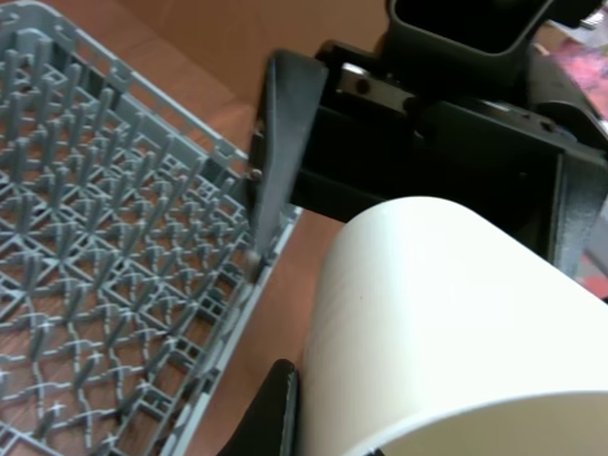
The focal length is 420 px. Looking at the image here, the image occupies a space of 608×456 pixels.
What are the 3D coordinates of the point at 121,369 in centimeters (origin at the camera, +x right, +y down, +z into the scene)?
(-20.1, 15.6, 45.9)

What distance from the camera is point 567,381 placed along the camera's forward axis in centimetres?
4.9

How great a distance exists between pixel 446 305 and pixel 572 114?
187 mm

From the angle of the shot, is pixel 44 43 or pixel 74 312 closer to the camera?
pixel 74 312

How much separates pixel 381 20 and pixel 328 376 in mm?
818

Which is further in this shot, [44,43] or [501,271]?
[44,43]

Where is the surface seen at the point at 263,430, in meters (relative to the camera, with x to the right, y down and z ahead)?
(-0.006, 0.030, 0.062)

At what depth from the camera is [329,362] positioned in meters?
0.075

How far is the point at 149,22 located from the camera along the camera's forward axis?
88.2cm

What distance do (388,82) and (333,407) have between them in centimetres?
13.8

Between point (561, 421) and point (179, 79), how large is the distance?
0.869 meters

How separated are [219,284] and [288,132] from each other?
496 mm

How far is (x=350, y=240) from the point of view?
4.59 inches

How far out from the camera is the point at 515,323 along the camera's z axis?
6.2 centimetres

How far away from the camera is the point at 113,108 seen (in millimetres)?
662

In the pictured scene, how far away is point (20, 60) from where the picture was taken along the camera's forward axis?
61.0cm

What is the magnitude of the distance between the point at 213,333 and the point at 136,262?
5.39 inches

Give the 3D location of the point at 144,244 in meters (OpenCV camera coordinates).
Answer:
(-0.218, 0.022, 0.574)

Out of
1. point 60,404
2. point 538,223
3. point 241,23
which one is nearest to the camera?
point 538,223

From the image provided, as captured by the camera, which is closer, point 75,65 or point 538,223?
point 538,223

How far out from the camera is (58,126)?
1.926 ft

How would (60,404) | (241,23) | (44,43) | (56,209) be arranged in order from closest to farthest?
(60,404) → (56,209) → (44,43) → (241,23)

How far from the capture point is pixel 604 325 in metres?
0.064
